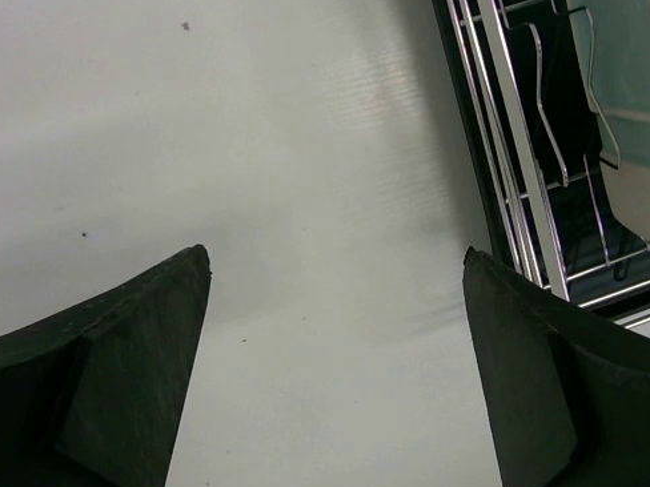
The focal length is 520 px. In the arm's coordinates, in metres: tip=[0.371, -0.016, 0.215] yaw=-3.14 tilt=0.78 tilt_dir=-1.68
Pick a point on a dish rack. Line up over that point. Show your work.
Dish rack: at (589, 253)
Going straight down, the gripper lands at: (313, 196)
Gap right in the picture ≈ 0.180 m
Gap up in the picture ≈ -0.037 m
Picture right, in the arm's axes = (cos(yaw), sin(yaw)) = (cos(-3.14), sin(-3.14)) = (-1.000, -0.002)
Picture up, in the arm's axes = (-sin(yaw), cos(yaw)) = (0.002, -1.000)
Move = gap right × picture right + gap up × picture up = 0.180 × (-1.000, -0.002) + (-0.037) × (0.002, -1.000) = (-0.180, 0.037) m
Target = tip + move = (0.371, -0.016) + (-0.180, 0.037) = (0.191, 0.021) m
Length of the move = √((-0.180)² + 0.037²) = 0.184 m
Lined up already (within 0.02 m)? 0.184 ≥ 0.02, so no
